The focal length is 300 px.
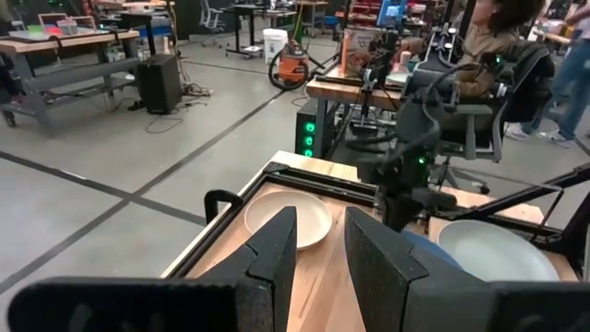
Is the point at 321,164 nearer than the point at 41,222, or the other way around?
the point at 321,164

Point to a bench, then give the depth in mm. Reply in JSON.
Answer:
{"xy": [359, 90], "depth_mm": 1683}

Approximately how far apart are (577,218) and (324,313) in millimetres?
562

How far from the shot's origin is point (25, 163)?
96.49 inches

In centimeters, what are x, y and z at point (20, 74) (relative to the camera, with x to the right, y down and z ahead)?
(-241.2, -82.1, 258.0)

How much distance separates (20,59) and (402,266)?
141.52 inches

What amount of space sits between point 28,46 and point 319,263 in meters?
3.29

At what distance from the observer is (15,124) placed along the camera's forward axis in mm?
3025

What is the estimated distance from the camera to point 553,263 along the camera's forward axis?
0.63 m

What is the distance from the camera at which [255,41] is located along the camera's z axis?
19.617ft

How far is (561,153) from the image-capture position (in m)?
2.95

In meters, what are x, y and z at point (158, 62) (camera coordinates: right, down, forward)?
(-1.522, -1.163, 3.251)

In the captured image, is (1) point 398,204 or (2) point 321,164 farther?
(2) point 321,164

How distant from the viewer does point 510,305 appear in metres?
0.04

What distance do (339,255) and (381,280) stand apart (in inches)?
22.91

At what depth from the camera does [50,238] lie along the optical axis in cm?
175.5

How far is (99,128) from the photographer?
306.5 cm

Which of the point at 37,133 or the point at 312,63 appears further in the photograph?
the point at 312,63
